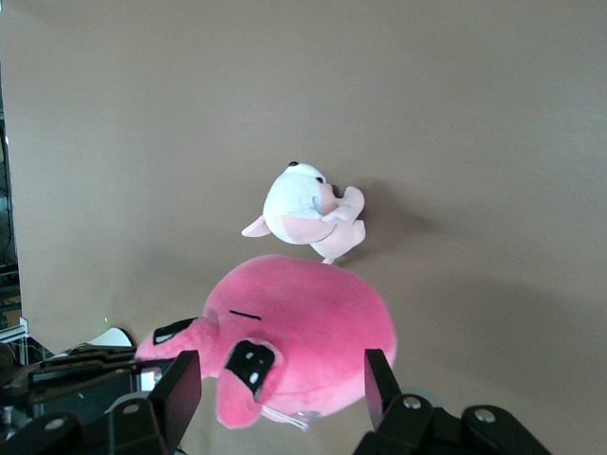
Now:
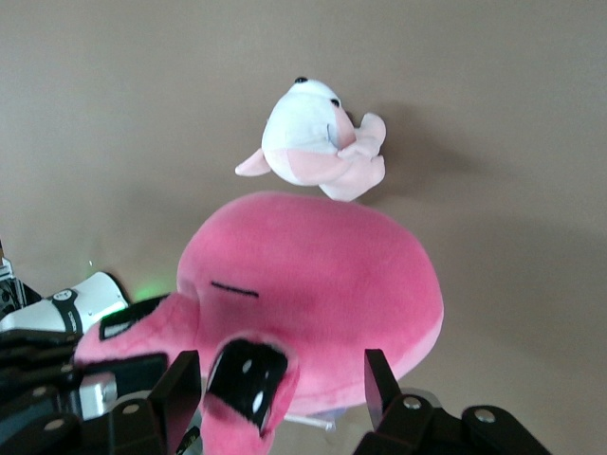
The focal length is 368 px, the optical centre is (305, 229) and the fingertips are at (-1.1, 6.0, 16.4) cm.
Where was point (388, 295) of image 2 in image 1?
[349, 326]
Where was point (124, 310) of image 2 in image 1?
[168, 326]
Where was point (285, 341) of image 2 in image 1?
[276, 347]
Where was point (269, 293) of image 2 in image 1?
[268, 317]
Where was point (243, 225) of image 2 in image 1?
[255, 274]
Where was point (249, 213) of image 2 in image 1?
[261, 267]
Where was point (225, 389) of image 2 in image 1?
[234, 366]
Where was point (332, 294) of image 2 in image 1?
[310, 321]
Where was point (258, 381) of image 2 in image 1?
[255, 364]
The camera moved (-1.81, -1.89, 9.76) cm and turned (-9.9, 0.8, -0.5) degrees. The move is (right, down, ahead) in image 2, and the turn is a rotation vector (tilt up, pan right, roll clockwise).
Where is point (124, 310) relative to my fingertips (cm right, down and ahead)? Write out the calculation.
Match in image 1: (168, 326)
Lens distortion: small
Corrected for the turn = (168, 326) rotated by (9.9, -0.8, 0.5) degrees = (166, 259)
Parallax in y = 259 − 310 = -51 px
Pixels from centre = 259 − 229 = 30 px
Depth = (focal length × move down − pixels from centre × move ahead) ÷ parallax = (368 × (-1.89) − 30 × 9.76) ÷ (-51) = (-695.52 − 292.8) ÷ (-51) = -988.32 ÷ (-51) = 19.4 cm
Right of the camera = (x − centre x) × depth ÷ focal length = (124 − 305) × 19.4 ÷ 368 = -9.5 cm
Down from the camera = (y − centre y) × depth ÷ focal length = (310 − 229) × 19.4 ÷ 368 = 4.3 cm
Offset = (right, down, depth) − fingertips = (-9.5, 4.3, 19.4) − (-1.1, 6.0, 16.4) = (-8.4, -1.7, 3.0) cm
Would closing now pinch that exact spot? no
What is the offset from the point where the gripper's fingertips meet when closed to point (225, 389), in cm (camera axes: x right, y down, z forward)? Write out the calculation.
Match in image 1: (234, 366)
Lens distortion: small
Corrected for the turn = (234, 366) rotated by (9.9, -0.8, 0.5) degrees = (231, 297)
Parallax in y = 297 − 389 = -92 px
Pixels from centre = 297 − 229 = 68 px
Depth = (focal length × move down − pixels from centre × move ahead) ÷ parallax = (368 × (-1.89) − 68 × 9.76) ÷ (-92) = (-695.52 − 663.68) ÷ (-92) = -1359.2 ÷ (-92) = 14.8 cm
Right of the camera = (x − centre x) × depth ÷ focal length = (225 − 305) × 14.8 ÷ 368 = -3.2 cm
Down from the camera = (y − centre y) × depth ÷ focal length = (389 − 229) × 14.8 ÷ 368 = 6.4 cm
Offset = (right, down, depth) − fingertips = (-3.2, 6.4, 14.8) − (-1.1, 6.0, 16.4) = (-2.1, 0.4, -1.6) cm
Would closing now pinch that exact spot? maybe
